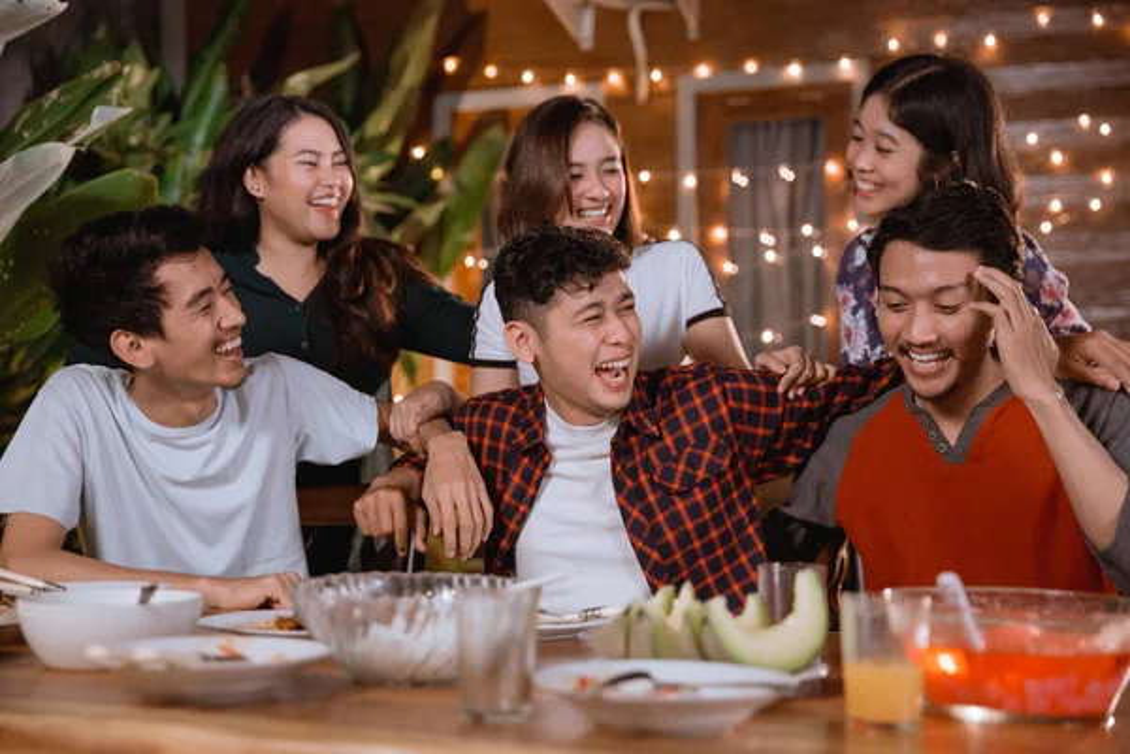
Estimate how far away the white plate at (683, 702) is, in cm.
112.8
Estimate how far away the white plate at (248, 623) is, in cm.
165.5
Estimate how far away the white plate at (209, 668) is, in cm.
128.6
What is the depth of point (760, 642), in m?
1.328
